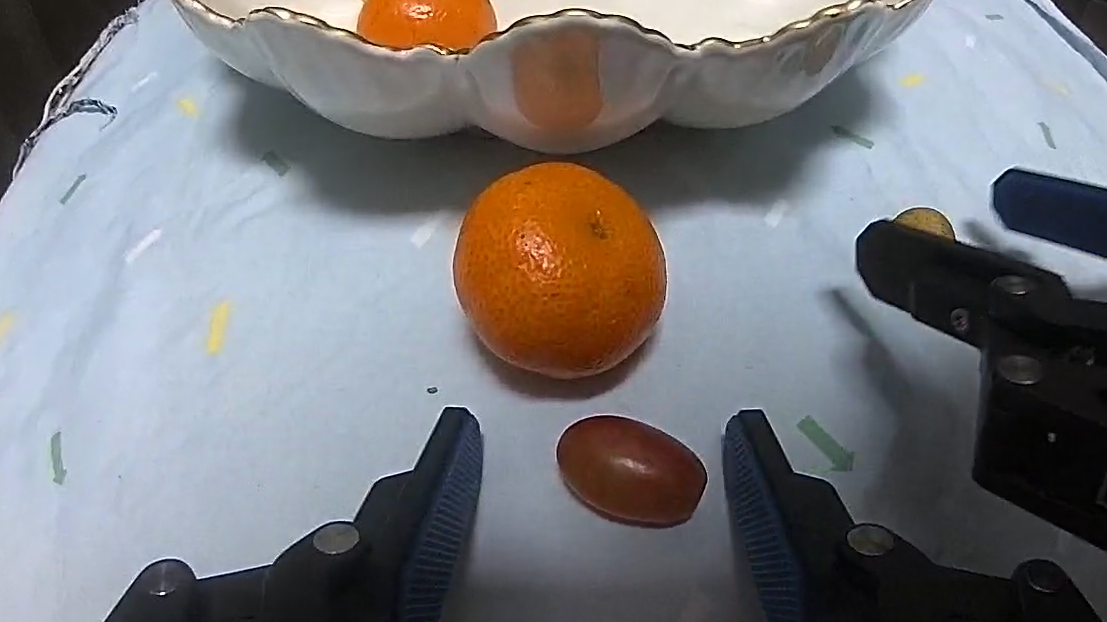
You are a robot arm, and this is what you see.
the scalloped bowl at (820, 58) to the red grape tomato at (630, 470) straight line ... 10.0 centimeters
